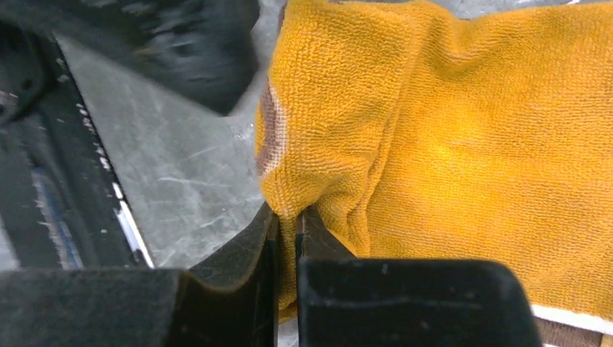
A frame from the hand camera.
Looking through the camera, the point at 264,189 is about 4.8 inches away.
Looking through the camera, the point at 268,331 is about 2.9 inches away.
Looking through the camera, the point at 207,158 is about 8.7 inches away.
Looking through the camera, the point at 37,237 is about 10.5 inches away.
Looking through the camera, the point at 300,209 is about 4.9 inches away.
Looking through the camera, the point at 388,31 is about 4.7 inches away.
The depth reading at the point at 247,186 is 8.4 inches.
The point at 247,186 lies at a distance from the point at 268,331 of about 5.7 inches.
